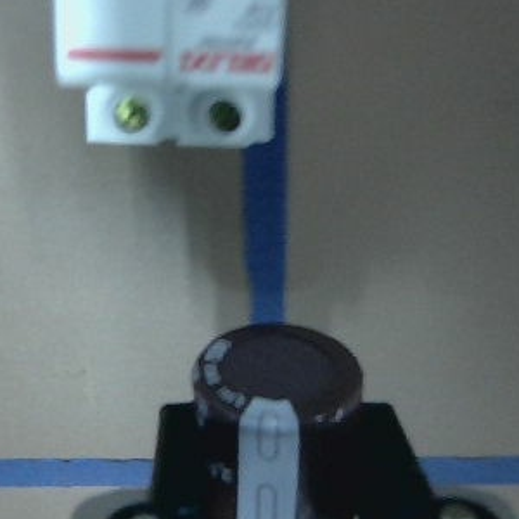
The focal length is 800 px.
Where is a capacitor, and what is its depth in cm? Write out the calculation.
Location: (274, 386)
Edge pixels: (203, 451), (350, 451)
Size in the image = 350 - 203 = 147 px
True size ~ 2.5 cm
Distance from the camera = focal length * true size / size in the image = 800 * 2.5 / 147 = 13.6 cm
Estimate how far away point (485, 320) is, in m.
0.202
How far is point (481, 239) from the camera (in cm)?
19.5
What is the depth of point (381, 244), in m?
0.196
